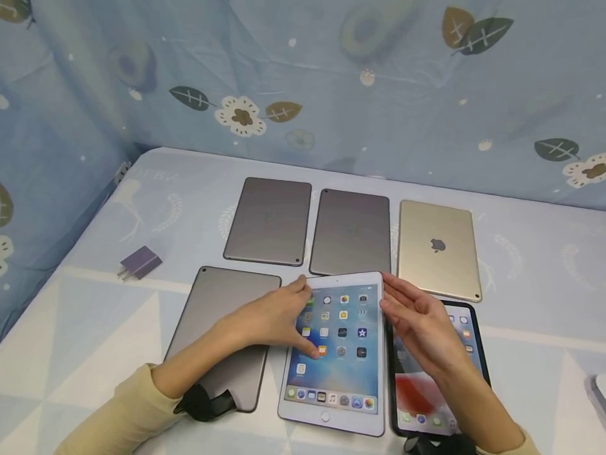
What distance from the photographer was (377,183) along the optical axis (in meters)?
0.61

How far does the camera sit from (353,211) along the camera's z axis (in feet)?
1.85

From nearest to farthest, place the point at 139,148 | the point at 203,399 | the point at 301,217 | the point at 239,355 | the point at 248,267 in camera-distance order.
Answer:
the point at 203,399 < the point at 239,355 < the point at 248,267 < the point at 301,217 < the point at 139,148

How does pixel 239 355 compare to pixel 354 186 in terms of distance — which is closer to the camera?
pixel 239 355

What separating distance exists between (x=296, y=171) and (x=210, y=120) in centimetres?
19.6

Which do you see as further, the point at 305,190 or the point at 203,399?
the point at 305,190

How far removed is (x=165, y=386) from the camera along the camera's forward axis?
30.4 cm

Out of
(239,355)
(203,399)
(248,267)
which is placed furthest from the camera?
(248,267)

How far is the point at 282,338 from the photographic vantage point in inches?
13.74

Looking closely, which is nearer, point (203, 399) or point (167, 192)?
point (203, 399)

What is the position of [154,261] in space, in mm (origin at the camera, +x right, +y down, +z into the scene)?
(-231, 59, 457)

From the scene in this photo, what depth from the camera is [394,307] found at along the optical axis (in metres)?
0.34

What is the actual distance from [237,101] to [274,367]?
47.6cm

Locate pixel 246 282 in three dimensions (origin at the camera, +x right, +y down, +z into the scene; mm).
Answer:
(-88, 96, 461)

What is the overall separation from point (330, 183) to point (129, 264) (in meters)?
0.39

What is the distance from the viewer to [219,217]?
0.54 m

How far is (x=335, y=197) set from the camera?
582 millimetres

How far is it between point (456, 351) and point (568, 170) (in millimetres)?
462

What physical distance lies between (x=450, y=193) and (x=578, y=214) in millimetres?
277

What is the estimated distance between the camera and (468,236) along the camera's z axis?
1.820 feet

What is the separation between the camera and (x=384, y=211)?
57.0 cm

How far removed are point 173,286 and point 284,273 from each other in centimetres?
17.2

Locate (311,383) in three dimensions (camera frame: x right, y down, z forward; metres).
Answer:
(0.011, 0.215, 0.371)
